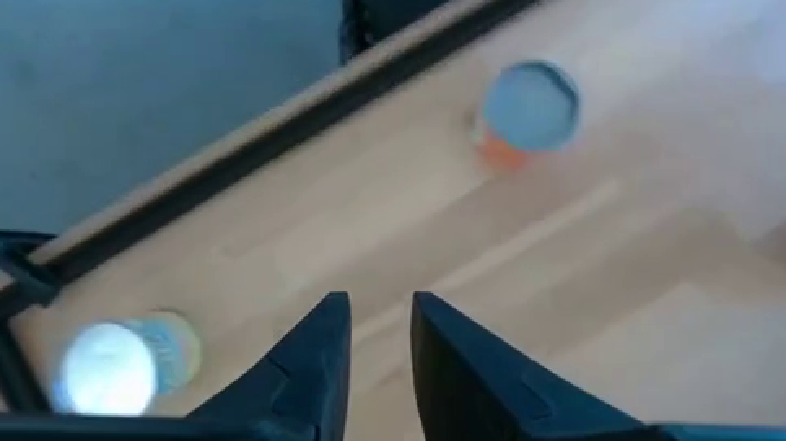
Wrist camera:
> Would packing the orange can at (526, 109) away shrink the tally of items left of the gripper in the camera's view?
no
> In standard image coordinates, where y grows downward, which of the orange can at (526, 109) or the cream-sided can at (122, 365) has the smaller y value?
the orange can
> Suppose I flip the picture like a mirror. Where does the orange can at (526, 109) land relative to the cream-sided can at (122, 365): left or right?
left
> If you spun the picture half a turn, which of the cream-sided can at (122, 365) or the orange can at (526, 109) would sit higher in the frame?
the cream-sided can
